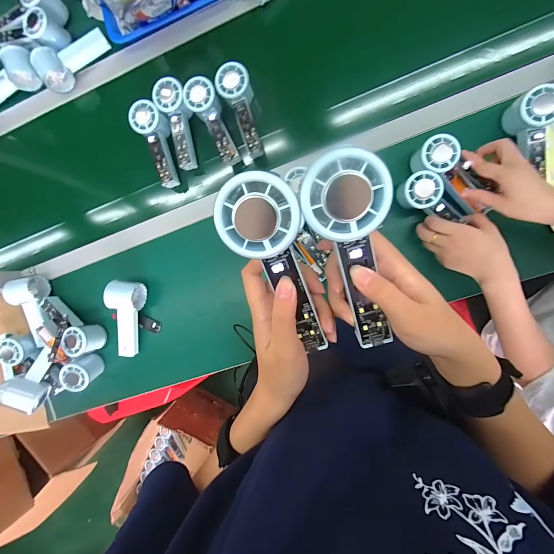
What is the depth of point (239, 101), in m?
0.497
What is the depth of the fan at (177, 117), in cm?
55.0
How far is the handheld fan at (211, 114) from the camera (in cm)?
53.3
